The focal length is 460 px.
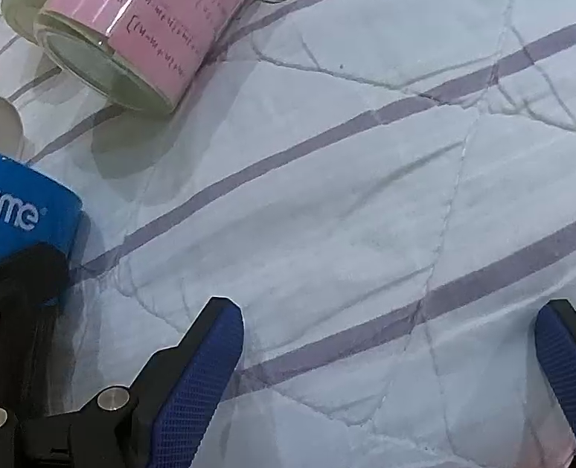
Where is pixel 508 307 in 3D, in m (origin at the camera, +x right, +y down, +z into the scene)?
(0.056, 0.020, 0.108)

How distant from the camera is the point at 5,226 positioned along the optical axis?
129 mm

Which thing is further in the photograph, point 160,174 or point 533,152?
point 160,174

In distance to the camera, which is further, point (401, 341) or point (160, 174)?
point (160, 174)

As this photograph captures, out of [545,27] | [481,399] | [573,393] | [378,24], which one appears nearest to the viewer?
[573,393]

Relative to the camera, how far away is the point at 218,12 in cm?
15.6

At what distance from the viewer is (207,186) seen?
0.154 m

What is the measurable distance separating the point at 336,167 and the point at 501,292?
61 mm

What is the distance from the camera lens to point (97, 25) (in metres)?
0.126

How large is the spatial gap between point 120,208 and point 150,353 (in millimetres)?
57

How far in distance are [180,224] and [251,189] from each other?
1.12 inches

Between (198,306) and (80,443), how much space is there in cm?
7.3

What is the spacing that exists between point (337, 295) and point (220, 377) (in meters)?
0.039

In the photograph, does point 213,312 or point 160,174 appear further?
point 160,174

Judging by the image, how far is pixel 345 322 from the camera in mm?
122

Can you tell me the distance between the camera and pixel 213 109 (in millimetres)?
166

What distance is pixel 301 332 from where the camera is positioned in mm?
126

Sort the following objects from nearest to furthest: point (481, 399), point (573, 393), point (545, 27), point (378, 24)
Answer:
point (573, 393), point (481, 399), point (545, 27), point (378, 24)

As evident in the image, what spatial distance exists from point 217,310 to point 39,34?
0.413 ft

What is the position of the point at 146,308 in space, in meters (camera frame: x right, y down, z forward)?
(-0.048, 0.025, 0.149)

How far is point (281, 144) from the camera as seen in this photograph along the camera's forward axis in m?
0.147

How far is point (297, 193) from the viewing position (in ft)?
0.457

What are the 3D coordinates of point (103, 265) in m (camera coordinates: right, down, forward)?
(-0.070, 0.013, 0.164)
